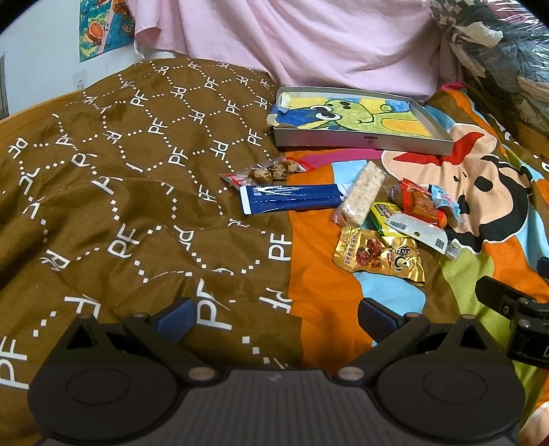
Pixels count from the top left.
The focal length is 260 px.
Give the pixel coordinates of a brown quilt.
(120,192)
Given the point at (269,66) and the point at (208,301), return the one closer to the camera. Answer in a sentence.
It looks like the point at (208,301) is nearer.
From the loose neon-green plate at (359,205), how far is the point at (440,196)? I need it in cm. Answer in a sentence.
I can't tell, because I don't see any loose neon-green plate.
